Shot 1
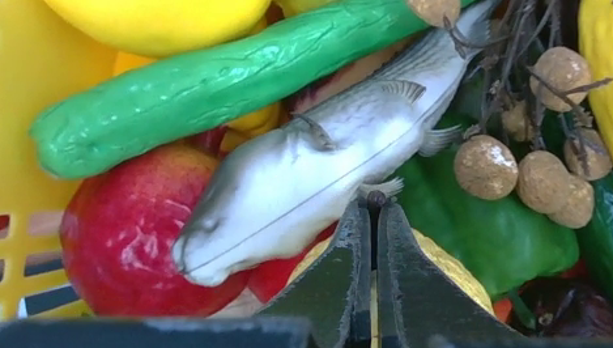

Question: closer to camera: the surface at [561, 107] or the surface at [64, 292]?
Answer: the surface at [561, 107]

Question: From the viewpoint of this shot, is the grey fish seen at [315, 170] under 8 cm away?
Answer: no

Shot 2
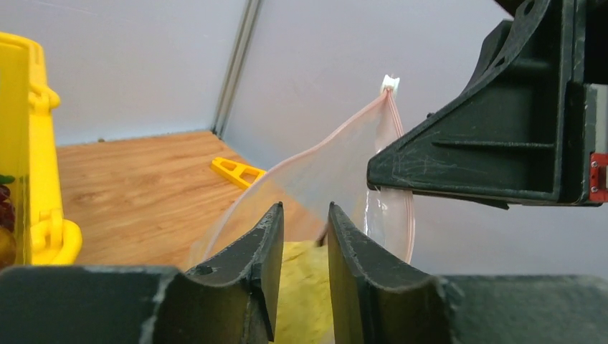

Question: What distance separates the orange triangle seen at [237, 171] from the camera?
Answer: 70.6 cm

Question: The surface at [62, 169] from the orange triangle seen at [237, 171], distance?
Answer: 31.8 cm

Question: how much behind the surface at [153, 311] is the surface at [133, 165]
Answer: 57.2 cm

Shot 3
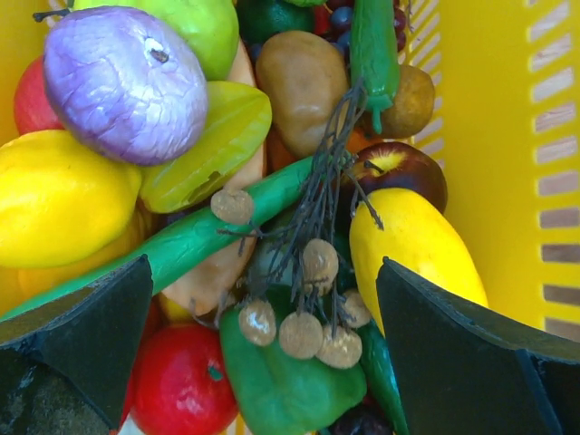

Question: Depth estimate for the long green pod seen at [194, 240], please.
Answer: 20.9 cm

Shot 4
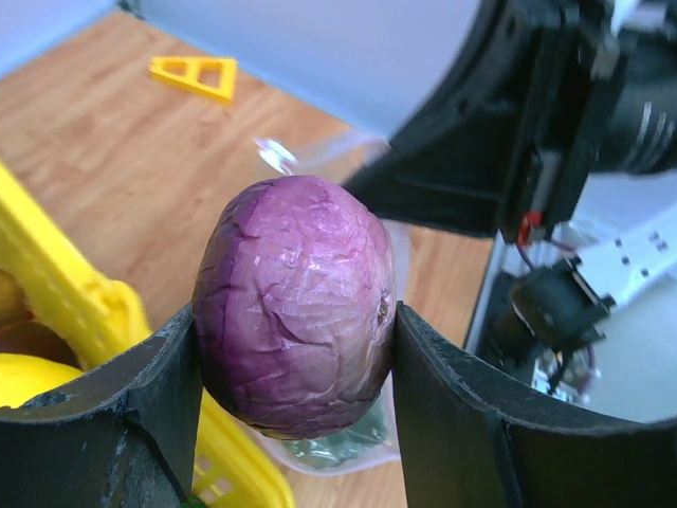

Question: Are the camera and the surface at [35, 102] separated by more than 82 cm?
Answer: no

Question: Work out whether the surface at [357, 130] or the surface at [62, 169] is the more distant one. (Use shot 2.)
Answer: the surface at [62, 169]

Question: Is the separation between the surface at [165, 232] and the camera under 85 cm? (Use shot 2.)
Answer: yes

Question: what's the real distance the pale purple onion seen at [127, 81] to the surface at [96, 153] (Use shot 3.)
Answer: 3.7 cm

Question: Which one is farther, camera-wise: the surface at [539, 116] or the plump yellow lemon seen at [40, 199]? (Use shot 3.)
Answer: the surface at [539, 116]

